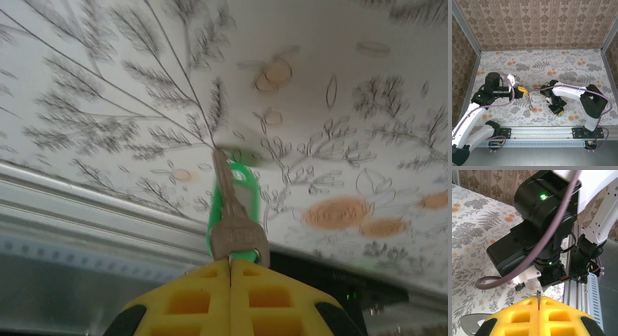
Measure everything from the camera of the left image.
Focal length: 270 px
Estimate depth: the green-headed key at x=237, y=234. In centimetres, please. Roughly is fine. ~10 cm.
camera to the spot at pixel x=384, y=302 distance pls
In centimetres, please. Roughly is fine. ~29 cm.
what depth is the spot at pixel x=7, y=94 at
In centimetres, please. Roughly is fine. ~10 cm.
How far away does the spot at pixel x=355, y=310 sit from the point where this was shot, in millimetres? ~251 mm.
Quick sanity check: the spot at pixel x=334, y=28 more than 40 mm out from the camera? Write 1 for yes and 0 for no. 1
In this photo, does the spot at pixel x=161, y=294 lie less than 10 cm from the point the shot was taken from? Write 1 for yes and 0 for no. 1
